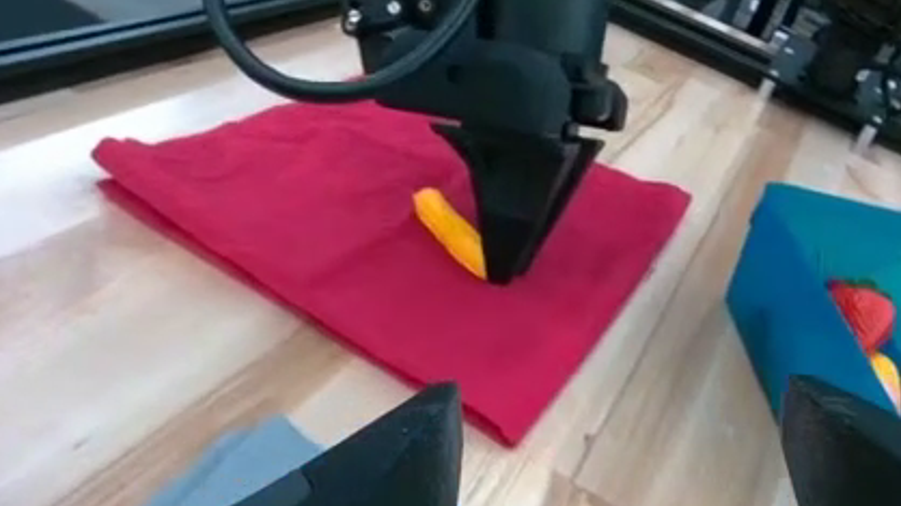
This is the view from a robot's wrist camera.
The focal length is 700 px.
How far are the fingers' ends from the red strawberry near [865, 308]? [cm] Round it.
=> about 30 cm
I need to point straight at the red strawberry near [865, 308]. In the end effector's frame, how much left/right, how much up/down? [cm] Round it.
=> 15 cm right / 8 cm down
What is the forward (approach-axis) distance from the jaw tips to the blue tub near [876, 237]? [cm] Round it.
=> about 29 cm
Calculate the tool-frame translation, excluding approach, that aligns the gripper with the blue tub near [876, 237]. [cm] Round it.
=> 17 cm right / 6 cm down
